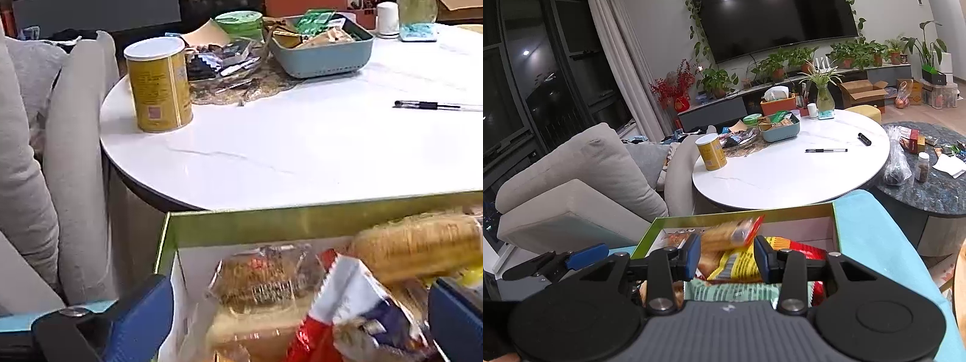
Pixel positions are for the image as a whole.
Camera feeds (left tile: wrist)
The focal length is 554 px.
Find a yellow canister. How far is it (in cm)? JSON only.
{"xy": [157, 85], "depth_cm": 68.9}
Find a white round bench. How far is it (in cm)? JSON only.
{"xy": [342, 151], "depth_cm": 65.2}
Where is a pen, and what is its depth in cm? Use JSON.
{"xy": [443, 106], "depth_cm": 73.6}
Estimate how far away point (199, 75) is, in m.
0.83
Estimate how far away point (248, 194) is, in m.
0.58
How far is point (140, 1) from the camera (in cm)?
193.7
